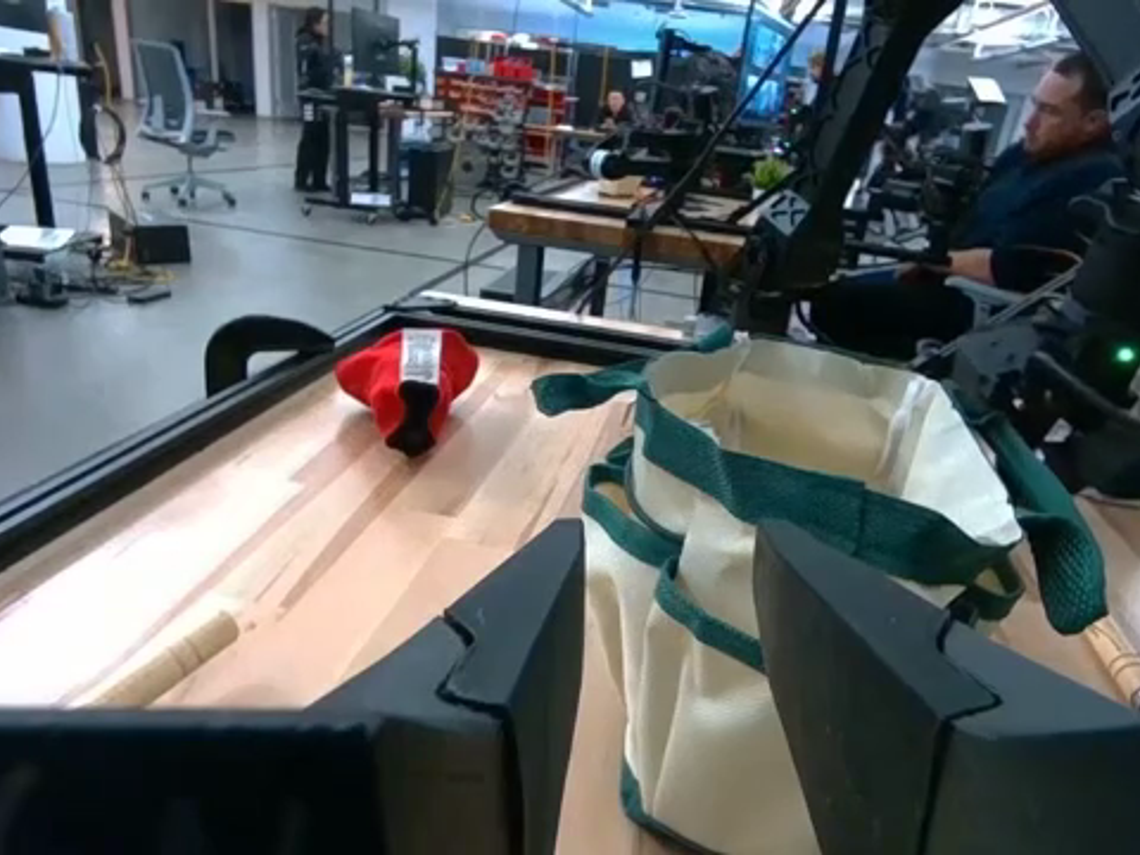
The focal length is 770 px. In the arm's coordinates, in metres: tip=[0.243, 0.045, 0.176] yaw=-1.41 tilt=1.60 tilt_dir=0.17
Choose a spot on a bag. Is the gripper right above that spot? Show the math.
Bag: at (813, 438)
Going straight down, the gripper lands: below the picture
Gap right in the picture ≈ 0.095 m
Gap up in the picture ≈ 0.252 m
Picture right, in the arm's axes = (cos(yaw), sin(yaw)) = (cos(-1.41), sin(-1.41)) = (0.160, -0.987)
Picture up, in the arm's axes = (-sin(yaw), cos(yaw)) = (0.987, 0.160)
Move = gap right * picture right + gap up * picture up = 0.095 * (0.160, -0.987) + 0.252 * (0.987, 0.160) = (0.264, -0.053) m
Target = tip + move = (0.243, 0.045) + (0.264, -0.053) = (0.507, -0.008) m
Distance to move = sqrt(0.264^2 + (-0.053)^2) = 0.269 m
Lined up (within 0.02 m)? 0.269 >= 0.02, so no
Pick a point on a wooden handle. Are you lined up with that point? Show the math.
Wooden handle: at (1134, 678)
Going straight down, the gripper lands: below the picture
Gap right in the picture ≈ 0.269 m
Gap up in the picture ≈ 0.226 m
Picture right, in the arm's axes = (cos(yaw), sin(yaw)) = (cos(-1.41), sin(-1.41)) = (0.160, -0.987)
Picture up, in the arm's axes = (-sin(yaw), cos(yaw)) = (0.987, 0.160)
Move = gap right * picture right + gap up * picture up = 0.269 * (0.160, -0.987) + 0.226 * (0.987, 0.160) = (0.266, -0.229) m
Target = tip + move = (0.243, 0.045) + (0.266, -0.229) = (0.509, -0.184) m
Distance to move = sqrt(0.266^2 + (-0.229)^2) = 0.351 m
Lined up (within 0.02 m)? 0.351 >= 0.02, so no
